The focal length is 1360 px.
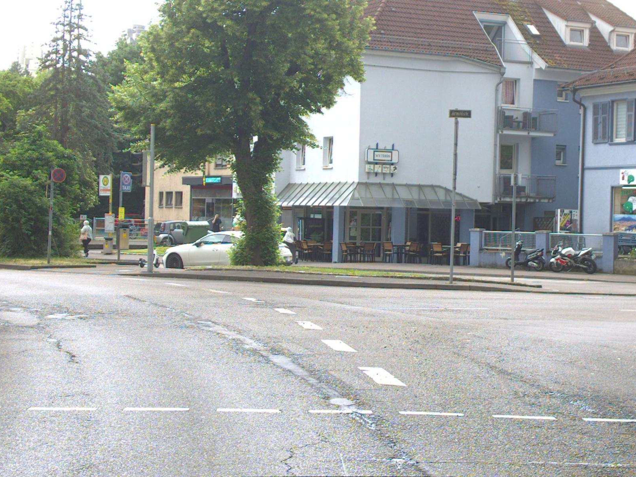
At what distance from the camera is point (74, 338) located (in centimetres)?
1679

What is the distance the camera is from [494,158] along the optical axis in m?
58.2

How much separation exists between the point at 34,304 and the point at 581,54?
4312cm

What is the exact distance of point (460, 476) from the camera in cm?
806

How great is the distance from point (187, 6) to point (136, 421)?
87.1 ft

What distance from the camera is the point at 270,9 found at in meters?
33.3

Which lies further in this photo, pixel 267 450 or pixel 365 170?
pixel 365 170

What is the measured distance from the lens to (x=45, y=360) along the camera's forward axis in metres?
14.1

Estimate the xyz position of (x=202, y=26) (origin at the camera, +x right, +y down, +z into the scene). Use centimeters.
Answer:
(-302, -548, 3552)

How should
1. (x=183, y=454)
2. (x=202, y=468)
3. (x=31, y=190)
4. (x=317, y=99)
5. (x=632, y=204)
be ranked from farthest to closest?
(x=632, y=204) → (x=31, y=190) → (x=317, y=99) → (x=183, y=454) → (x=202, y=468)

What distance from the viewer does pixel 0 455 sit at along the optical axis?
8410 mm

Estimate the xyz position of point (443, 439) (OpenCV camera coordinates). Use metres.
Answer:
(0.87, 1.37, 9.39)

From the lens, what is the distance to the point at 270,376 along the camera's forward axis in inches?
507

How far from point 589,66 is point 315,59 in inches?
1079

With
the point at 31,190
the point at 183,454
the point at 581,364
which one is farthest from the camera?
the point at 31,190

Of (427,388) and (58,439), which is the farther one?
(427,388)

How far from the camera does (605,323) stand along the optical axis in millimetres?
22548

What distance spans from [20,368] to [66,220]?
3171 cm

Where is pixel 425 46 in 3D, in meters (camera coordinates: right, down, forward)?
(4.48, -7.99, 56.90)

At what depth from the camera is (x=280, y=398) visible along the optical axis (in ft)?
37.3

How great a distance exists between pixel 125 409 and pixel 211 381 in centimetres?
201

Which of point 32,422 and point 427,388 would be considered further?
point 427,388

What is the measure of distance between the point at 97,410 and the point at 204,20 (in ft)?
85.5
